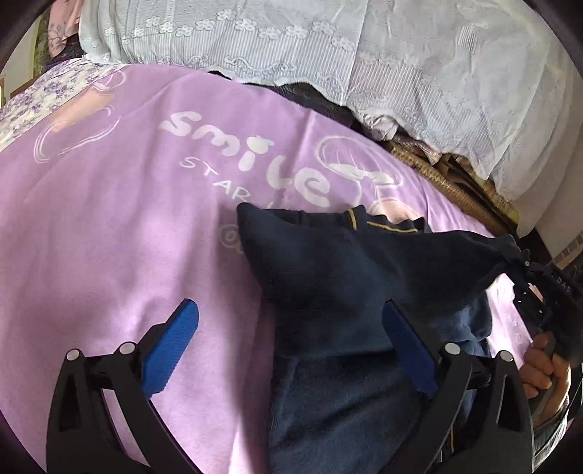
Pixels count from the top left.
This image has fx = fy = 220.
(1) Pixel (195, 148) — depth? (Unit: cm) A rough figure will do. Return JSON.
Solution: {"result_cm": 22}
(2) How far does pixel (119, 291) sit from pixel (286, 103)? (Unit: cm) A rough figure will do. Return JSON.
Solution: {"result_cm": 43}
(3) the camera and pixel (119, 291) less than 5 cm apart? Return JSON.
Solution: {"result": false}
